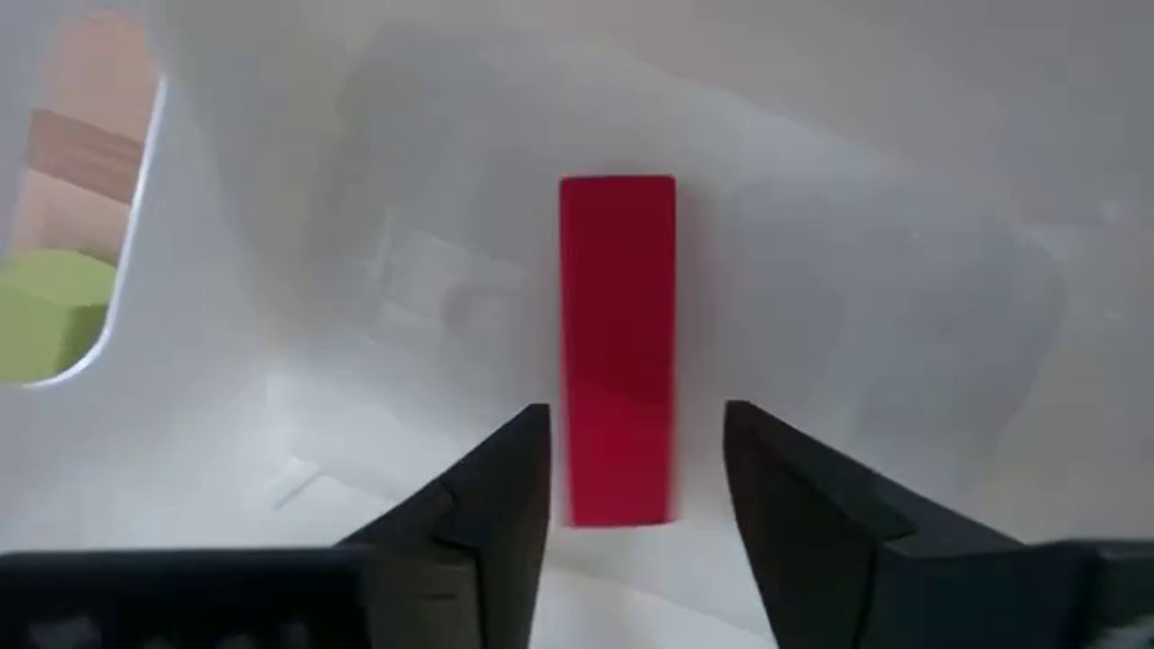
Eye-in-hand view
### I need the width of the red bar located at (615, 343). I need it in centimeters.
2.5 centimeters

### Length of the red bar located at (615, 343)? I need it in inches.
3.1 inches

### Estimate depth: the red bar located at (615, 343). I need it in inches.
5.0 inches

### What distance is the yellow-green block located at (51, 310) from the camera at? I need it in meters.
0.128 meters

